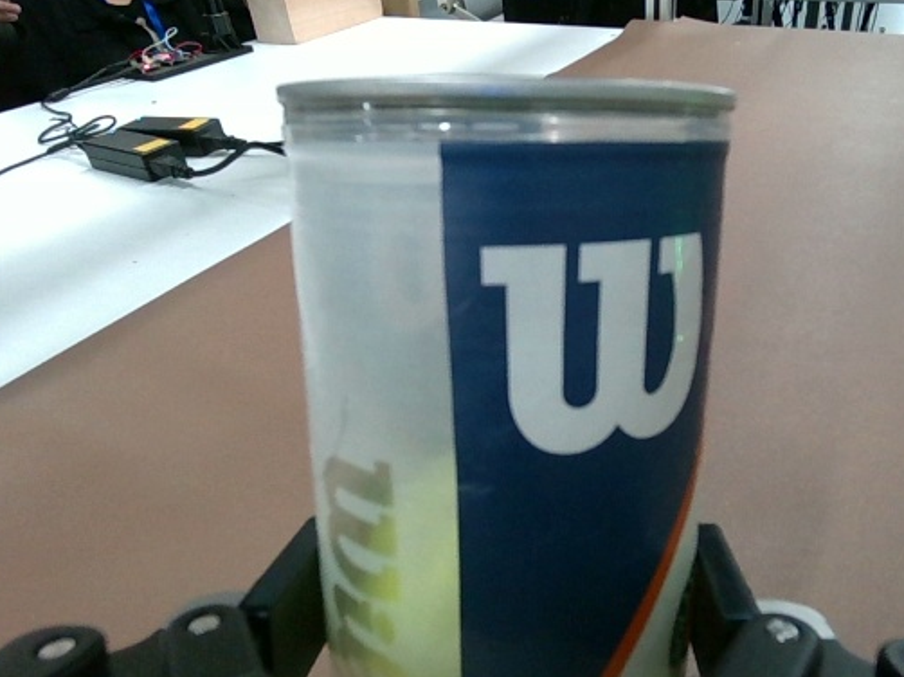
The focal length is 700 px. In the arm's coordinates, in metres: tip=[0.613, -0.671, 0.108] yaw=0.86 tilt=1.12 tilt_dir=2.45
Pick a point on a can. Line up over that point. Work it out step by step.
Can: at (571, 411)
Going straight down, the gripper lands: below the picture
Offset right in the picture ≈ 0.016 m
Offset up in the picture ≈ -0.036 m (as if seen from straight overhead; perspective puts the point's pixel above the landing spot)
Picture right, in the arm's axes = (cos(yaw), sin(yaw)) = (cos(0.86), sin(0.86)) = (0.652, 0.758)
Picture up, in the arm's axes = (-sin(yaw), cos(yaw)) = (-0.758, 0.652)
Move = offset right × picture right + offset up × picture up = 0.016 × (0.652, 0.758) + (-0.036) × (-0.758, 0.652) = (0.038, -0.011) m
Target = tip + move = (0.613, -0.671) + (0.038, -0.011) = (0.651, -0.682) m
Length of the move = √(0.038² + (-0.011)²) = 0.040 m
Lined up before the move (within 0.02 m)? 0.040 ≥ 0.02, so no
